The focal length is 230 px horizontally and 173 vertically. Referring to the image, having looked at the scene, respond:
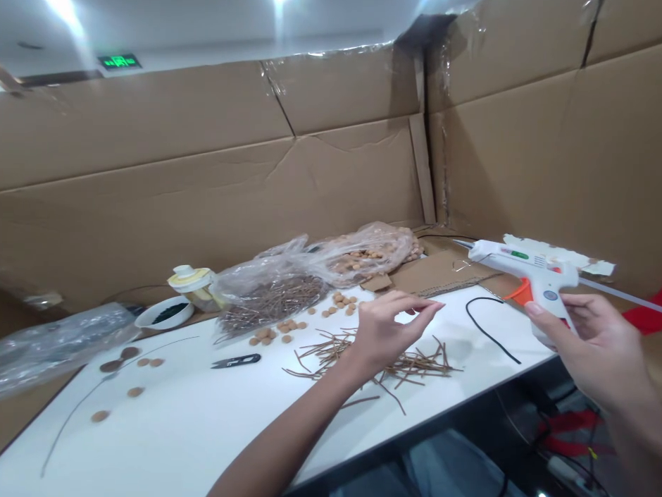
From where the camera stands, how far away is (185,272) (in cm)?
60.5

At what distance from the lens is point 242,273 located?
0.55 metres

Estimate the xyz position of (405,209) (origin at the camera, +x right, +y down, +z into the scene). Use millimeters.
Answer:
(259, -179, 743)

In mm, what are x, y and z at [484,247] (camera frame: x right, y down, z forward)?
(156, -1, 208)

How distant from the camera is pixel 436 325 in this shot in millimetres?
390

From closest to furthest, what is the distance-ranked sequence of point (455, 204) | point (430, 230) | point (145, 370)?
point (145, 370) < point (455, 204) < point (430, 230)

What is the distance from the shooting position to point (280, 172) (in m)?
0.61

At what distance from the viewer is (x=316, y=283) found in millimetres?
591

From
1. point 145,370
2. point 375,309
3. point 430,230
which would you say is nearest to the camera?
point 375,309

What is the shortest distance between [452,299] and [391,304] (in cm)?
28.7

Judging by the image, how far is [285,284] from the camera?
567 millimetres

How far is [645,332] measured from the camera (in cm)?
26.1

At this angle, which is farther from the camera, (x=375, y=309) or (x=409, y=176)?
(x=409, y=176)

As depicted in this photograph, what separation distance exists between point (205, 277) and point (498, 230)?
0.75 metres

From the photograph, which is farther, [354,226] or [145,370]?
[354,226]

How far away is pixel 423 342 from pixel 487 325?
118 mm

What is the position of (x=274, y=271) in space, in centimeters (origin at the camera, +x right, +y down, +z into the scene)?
(-12.9, 7.5, 58.5)

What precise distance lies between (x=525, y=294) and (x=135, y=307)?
3.074ft

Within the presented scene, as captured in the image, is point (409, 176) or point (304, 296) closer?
point (304, 296)

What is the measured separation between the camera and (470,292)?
0.43m

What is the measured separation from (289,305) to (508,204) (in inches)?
23.32

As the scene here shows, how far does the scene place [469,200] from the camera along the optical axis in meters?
0.57

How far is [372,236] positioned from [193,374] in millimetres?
499
